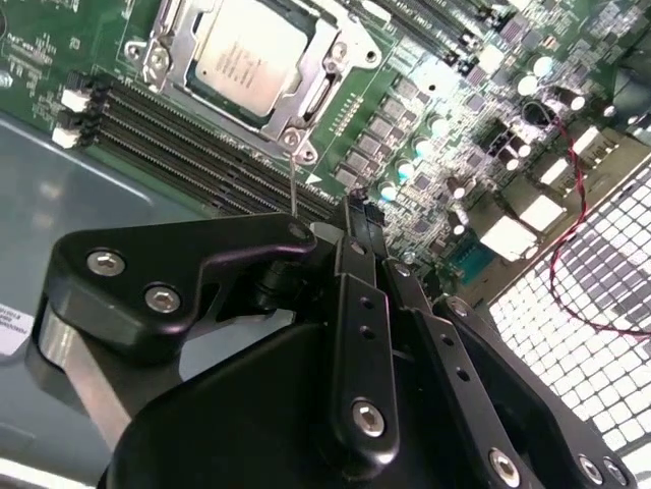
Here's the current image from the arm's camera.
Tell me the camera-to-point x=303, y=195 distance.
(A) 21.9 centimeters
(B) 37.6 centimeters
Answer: A
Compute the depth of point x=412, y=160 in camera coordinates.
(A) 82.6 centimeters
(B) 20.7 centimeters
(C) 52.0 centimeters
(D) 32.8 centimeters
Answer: B
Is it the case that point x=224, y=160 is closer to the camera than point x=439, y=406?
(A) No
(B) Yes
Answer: A
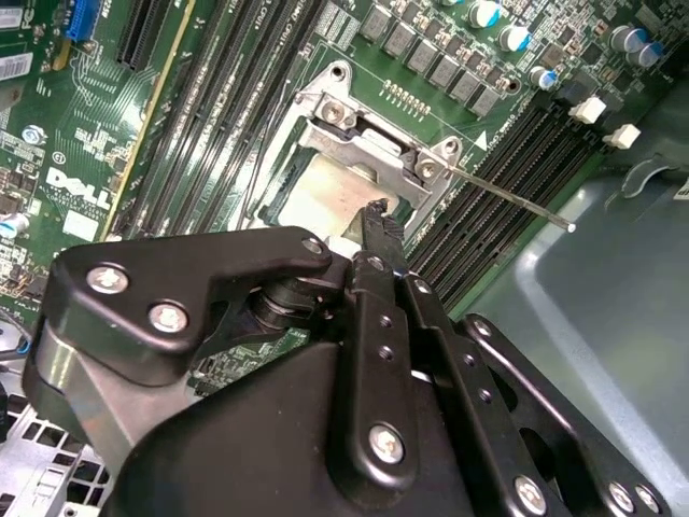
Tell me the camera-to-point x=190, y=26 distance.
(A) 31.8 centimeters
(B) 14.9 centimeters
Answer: B
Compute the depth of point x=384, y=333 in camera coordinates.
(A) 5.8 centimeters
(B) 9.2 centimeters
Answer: B
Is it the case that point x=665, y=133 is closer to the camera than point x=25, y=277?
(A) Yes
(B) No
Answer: A
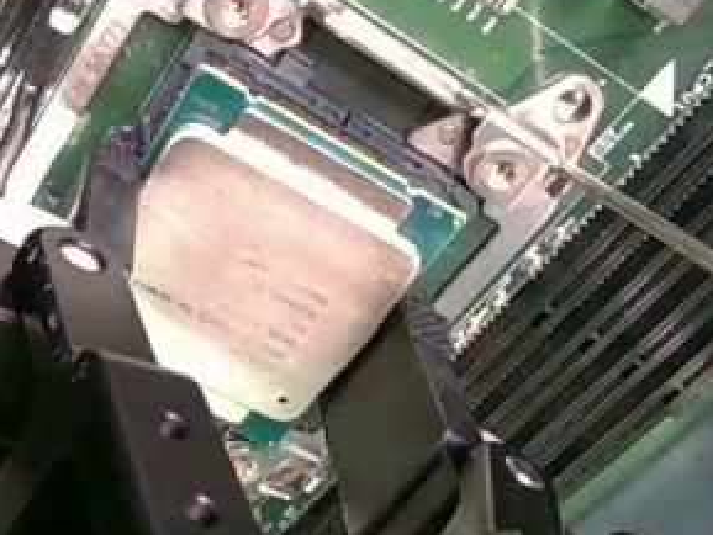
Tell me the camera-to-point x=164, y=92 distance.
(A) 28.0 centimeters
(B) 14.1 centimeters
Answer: B
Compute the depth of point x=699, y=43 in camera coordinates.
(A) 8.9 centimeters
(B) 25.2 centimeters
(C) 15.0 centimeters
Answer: C
